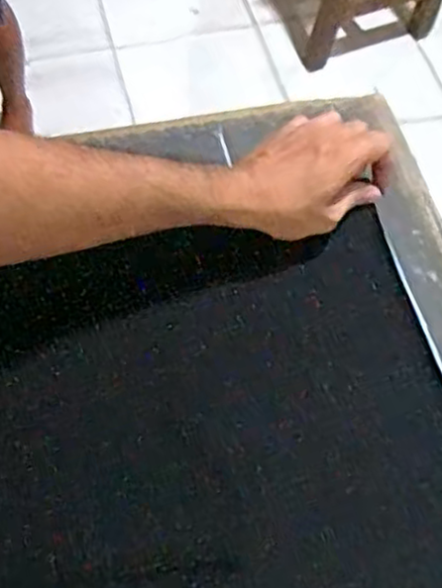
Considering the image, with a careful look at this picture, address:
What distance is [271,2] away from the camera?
6.636 ft

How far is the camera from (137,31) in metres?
1.892

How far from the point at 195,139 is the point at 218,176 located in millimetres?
108

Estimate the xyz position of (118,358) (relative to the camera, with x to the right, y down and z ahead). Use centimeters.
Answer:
(-7.5, 4.5, 50.8)

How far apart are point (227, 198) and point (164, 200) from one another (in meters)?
0.047

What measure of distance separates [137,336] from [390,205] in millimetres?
223

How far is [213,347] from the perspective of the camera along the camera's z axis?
1.708 feet

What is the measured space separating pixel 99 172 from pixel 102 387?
164 millimetres

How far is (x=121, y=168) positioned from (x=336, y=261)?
188mm

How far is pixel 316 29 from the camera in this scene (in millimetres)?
1891

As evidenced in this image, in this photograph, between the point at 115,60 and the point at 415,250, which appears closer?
the point at 415,250

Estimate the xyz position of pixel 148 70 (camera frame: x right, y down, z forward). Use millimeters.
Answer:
(-205, -632, 1936)

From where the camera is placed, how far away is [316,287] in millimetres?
539

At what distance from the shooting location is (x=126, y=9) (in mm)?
1913

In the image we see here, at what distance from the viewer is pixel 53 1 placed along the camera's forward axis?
1885 millimetres

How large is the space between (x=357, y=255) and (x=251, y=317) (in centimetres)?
9.1

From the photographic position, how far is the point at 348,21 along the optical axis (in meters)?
1.876

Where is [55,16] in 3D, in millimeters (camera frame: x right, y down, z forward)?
(-459, -779, 1870)

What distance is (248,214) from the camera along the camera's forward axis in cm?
49.1
